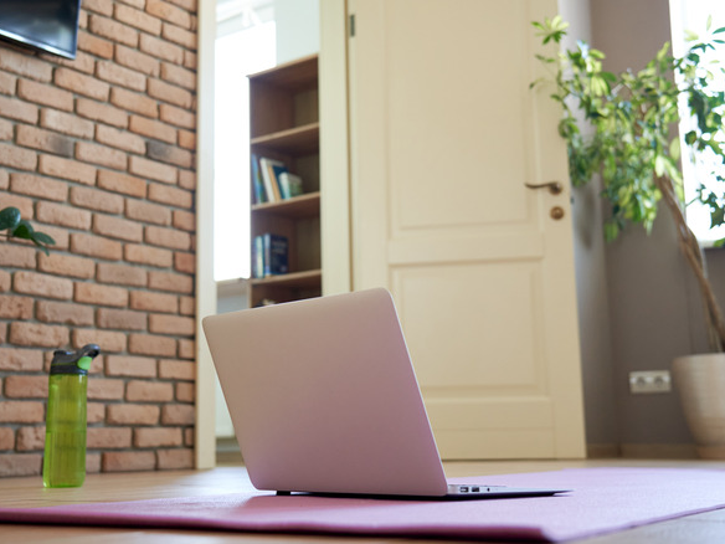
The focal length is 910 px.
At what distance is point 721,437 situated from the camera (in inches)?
140

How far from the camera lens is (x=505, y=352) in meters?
3.65

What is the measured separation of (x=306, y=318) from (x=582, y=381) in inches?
114

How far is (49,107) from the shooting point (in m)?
2.78

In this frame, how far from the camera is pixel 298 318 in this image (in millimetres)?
1235

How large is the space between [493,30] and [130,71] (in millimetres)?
1571

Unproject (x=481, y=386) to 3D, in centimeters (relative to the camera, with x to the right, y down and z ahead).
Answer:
(47, 46, 365)

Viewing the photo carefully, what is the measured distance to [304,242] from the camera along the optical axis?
495cm

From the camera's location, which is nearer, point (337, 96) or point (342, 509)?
point (342, 509)

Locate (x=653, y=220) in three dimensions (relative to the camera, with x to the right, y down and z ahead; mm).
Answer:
(1341, -238, 4256)

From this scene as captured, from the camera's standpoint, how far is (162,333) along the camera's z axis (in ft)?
9.93

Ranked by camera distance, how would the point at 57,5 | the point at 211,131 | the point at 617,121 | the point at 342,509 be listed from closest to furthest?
the point at 342,509, the point at 57,5, the point at 211,131, the point at 617,121

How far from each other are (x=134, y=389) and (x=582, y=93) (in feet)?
7.08

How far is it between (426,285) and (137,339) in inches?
51.2

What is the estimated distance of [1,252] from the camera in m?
2.56

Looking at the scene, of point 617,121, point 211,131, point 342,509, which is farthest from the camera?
point 617,121

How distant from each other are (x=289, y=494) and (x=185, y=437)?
170 centimetres

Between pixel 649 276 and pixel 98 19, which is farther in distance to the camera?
pixel 649 276

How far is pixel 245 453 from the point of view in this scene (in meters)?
1.44

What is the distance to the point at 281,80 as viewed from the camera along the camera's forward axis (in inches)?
194

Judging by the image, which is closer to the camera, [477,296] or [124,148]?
[124,148]

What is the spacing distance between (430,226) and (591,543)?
120 inches

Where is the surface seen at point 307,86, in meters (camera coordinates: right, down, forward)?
(-0.30, -1.02, 5.01)
